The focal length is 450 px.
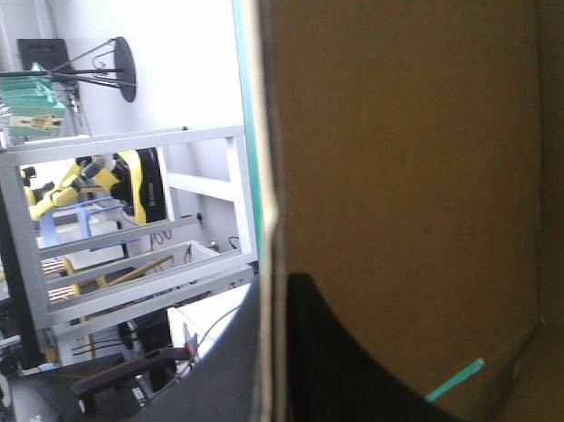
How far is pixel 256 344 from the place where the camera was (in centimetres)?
8.3

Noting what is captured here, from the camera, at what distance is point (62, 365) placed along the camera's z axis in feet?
6.341

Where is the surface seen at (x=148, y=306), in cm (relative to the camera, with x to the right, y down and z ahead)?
(-60.7, 43.7, 207.1)

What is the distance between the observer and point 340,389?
6.9cm

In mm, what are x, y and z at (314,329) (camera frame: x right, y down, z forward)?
(6, 23, 89)

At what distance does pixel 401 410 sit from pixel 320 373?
1.5 cm

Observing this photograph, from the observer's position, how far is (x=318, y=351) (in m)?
0.081

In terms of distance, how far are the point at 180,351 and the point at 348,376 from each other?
66.94 inches

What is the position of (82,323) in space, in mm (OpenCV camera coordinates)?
(-860, 488, 1972)

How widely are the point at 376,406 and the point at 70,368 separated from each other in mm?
1982

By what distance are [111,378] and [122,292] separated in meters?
0.518

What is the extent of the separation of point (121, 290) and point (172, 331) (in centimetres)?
28.2

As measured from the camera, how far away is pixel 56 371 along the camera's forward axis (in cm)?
177.0

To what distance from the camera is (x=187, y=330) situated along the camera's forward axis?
173.4cm

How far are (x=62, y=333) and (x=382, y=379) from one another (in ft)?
7.005

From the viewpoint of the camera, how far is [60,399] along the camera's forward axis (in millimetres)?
1552

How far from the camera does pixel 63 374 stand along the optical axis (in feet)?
5.665

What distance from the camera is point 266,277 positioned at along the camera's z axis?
0.113m
